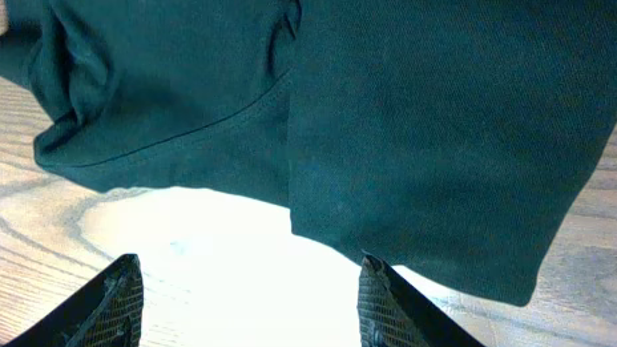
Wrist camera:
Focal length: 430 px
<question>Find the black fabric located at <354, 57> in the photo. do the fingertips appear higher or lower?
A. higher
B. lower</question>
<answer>B</answer>
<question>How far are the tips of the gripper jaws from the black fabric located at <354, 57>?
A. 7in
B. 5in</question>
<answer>B</answer>
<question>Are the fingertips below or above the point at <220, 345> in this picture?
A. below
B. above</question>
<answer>B</answer>
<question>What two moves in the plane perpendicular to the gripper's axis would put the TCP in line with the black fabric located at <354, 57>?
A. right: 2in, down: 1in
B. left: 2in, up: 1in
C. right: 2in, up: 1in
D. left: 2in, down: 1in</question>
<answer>C</answer>
